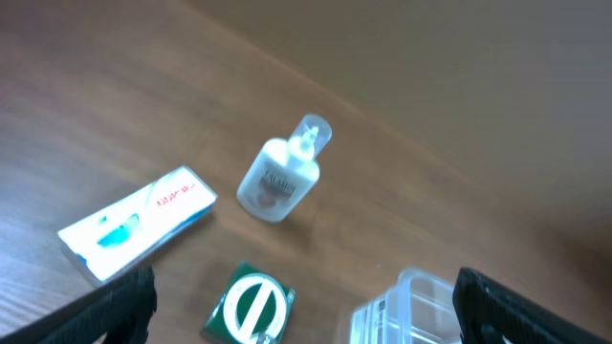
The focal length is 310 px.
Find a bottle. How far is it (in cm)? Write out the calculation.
Pixel: (281, 177)
Edge pixels: (263, 146), (311, 186)
Size in the image = √((311 - 263)² + (186 - 146)²) = 62 px
Actual size ≈ 6.1 cm
Depth = focal length × actual size / size in the image = 310 × 6.1 / 62 = 30.5 cm
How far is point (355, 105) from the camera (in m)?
0.624
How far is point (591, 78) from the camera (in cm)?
50.2
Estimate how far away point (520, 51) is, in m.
0.495
